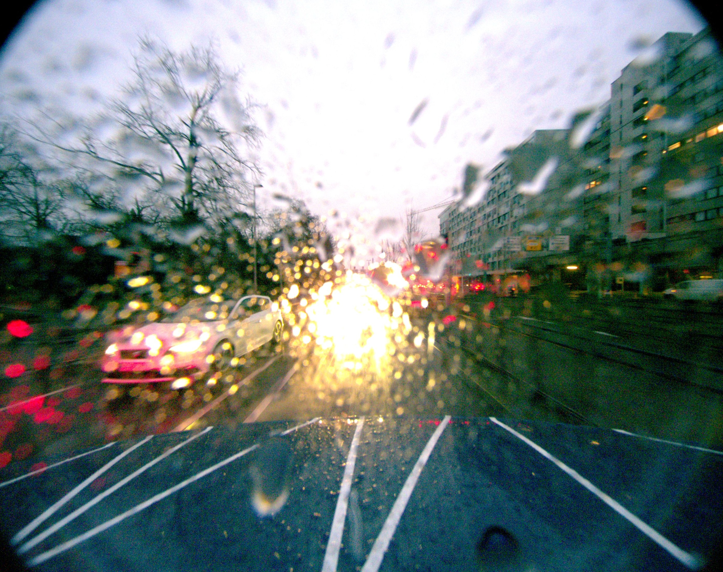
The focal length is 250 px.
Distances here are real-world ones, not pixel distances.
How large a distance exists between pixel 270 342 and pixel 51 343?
26.1ft

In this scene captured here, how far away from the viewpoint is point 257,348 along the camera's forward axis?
5.88 metres

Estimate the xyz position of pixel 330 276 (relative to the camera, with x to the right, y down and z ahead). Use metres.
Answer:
(-8.07, -3.18, 63.11)

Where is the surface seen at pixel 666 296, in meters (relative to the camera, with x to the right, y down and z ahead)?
(27.64, 0.68, 23.15)

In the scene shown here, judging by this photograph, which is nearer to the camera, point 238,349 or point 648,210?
point 238,349

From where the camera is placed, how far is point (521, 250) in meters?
29.9

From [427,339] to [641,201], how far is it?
184 ft

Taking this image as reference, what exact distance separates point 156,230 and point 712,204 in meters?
81.8

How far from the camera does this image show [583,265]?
4659 centimetres

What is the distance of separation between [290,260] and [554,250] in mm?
30147

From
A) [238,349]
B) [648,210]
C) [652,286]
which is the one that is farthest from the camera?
[648,210]

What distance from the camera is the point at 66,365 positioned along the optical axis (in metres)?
6.20

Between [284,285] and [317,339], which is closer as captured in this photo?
[317,339]

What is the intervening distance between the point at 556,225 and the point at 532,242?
341 cm

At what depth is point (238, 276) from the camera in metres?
79.3

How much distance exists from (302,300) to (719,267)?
42095 millimetres

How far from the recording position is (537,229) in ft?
98.8

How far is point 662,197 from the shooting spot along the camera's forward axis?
39927 mm

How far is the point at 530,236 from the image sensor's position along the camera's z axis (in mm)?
29870

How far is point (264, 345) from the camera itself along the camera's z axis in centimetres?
637

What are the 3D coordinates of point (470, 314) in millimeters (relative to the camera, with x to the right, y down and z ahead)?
(5290, 1261, 12528)

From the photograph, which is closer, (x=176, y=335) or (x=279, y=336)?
(x=176, y=335)

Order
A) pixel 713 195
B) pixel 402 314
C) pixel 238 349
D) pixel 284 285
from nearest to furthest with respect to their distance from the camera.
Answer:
1. pixel 238 349
2. pixel 402 314
3. pixel 284 285
4. pixel 713 195
